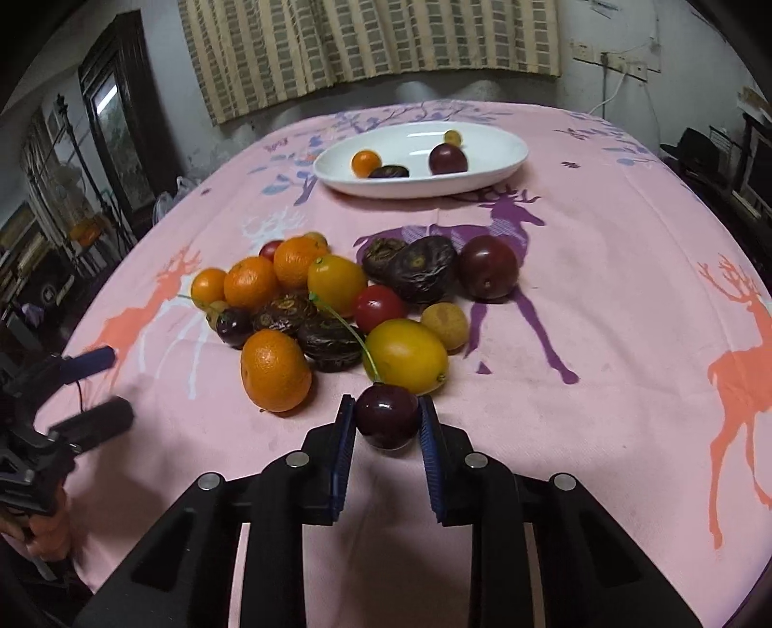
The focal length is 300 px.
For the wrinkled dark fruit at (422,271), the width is 0.044 metres.
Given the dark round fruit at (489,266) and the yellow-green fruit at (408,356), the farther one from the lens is the dark round fruit.
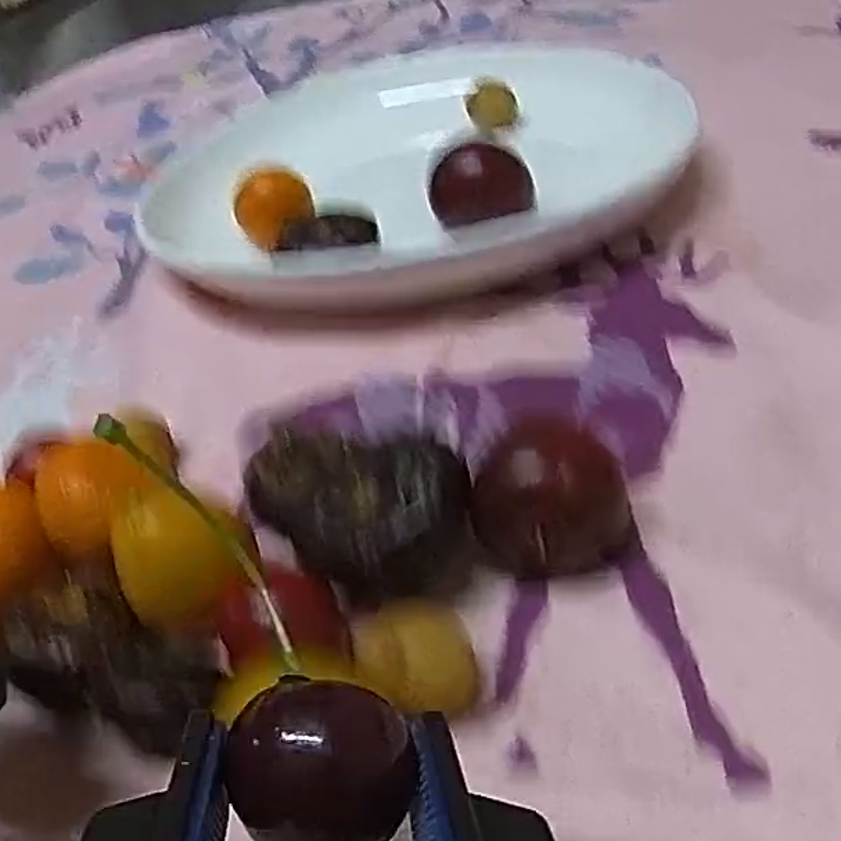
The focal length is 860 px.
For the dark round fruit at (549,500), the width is 0.037 metres.
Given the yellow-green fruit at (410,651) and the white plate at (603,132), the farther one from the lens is the white plate.
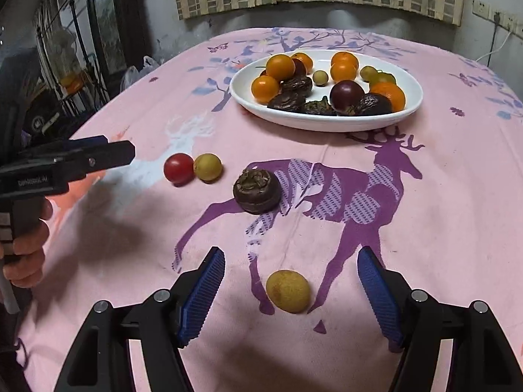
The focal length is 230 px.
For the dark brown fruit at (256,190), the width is 0.037 metres.
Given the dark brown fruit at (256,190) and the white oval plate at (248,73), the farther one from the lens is the white oval plate.
